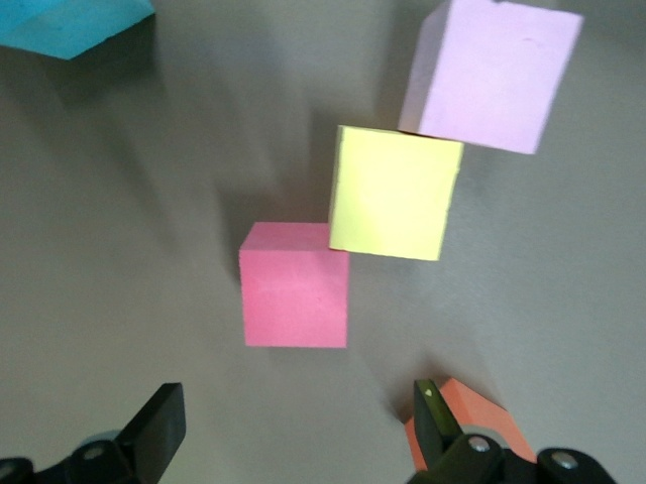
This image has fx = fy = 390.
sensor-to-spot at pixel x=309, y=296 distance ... 8.5 inches
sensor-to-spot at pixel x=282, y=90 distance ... 9.3 inches
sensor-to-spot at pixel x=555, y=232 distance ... 10.5 inches
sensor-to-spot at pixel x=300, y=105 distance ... 9.4 inches
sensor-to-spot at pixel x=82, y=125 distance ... 9.5 inches
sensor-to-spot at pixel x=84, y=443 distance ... 4.1 inches
